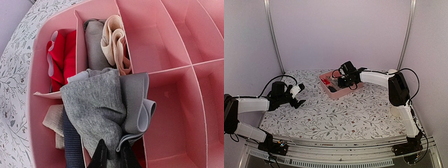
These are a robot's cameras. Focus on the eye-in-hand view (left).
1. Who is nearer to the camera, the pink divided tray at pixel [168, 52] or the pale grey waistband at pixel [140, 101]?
the pale grey waistband
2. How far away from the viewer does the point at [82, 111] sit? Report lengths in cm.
8.4 centimeters
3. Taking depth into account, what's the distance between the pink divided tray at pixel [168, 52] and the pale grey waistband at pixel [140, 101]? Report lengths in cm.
11.5 centimeters
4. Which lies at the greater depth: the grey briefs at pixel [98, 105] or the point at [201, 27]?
the point at [201, 27]
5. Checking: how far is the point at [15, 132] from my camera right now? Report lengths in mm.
216 millimeters
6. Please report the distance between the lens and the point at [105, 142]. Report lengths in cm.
7.6 centimeters
